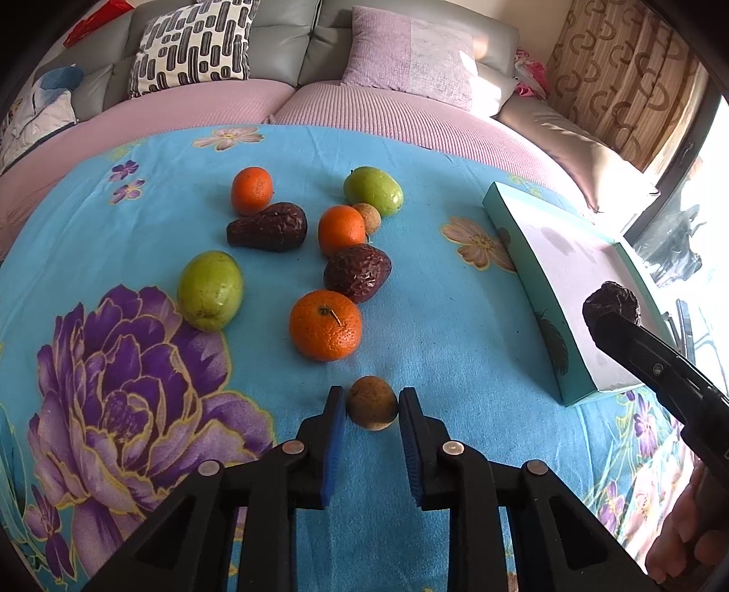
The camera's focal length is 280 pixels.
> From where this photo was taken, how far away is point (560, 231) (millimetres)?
302 mm or so.
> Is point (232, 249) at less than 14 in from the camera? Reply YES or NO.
YES.
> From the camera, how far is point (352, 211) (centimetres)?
Looks like 17.2 cm.
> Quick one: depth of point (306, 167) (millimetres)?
Depth: 243 mm.
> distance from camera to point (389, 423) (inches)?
Looks like 4.8 in.
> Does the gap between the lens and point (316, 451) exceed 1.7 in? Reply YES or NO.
YES.
